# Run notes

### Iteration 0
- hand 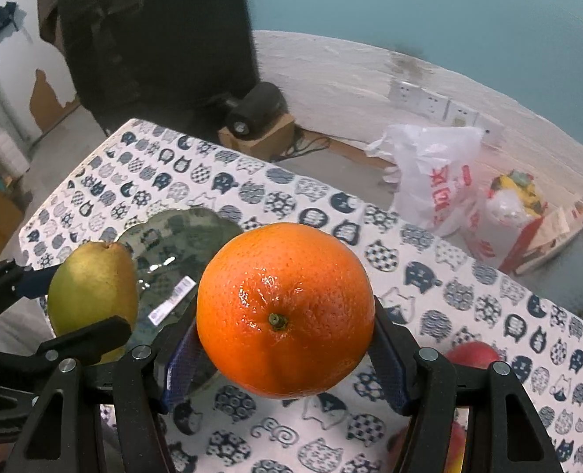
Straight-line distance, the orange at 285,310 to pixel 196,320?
0.041 metres
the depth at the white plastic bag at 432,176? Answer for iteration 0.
0.590 metres

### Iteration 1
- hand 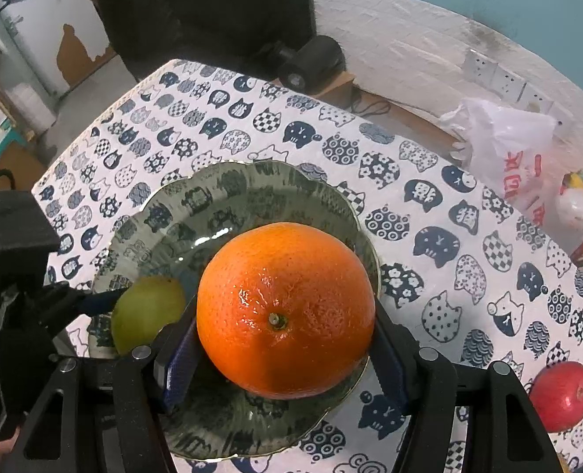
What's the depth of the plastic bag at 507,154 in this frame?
0.436 metres

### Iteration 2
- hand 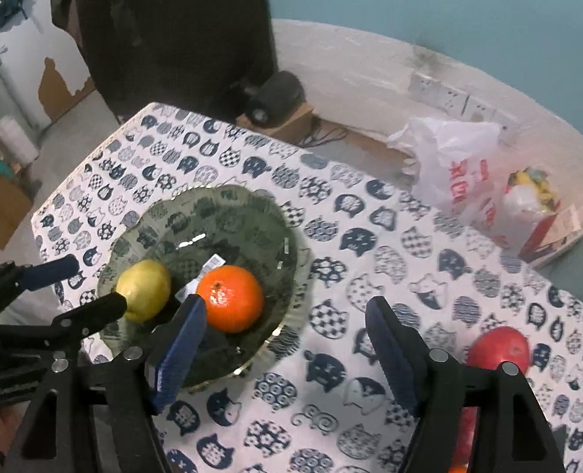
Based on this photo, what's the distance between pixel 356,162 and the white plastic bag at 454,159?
0.378 metres
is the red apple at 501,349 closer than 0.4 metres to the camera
yes
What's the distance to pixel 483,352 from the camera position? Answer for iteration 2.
0.202 metres
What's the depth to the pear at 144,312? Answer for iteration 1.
0.173 metres
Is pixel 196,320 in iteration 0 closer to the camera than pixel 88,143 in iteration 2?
yes
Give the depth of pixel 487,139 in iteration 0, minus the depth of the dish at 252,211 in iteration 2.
0.231 metres
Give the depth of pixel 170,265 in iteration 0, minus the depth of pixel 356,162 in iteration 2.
-0.548 metres
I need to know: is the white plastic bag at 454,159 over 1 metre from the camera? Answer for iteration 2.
no
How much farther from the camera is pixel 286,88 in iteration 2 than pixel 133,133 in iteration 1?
0.459 metres
